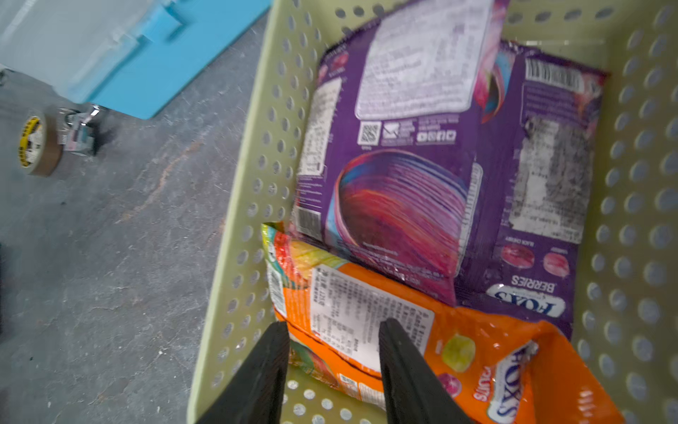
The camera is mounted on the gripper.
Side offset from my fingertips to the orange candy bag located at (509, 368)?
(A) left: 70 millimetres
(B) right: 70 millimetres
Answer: B
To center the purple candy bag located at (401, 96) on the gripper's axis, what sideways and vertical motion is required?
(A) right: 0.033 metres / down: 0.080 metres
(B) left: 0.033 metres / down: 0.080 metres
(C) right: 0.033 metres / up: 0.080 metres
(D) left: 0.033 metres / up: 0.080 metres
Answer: C
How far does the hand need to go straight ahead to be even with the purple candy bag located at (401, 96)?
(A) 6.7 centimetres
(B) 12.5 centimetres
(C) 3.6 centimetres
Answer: A
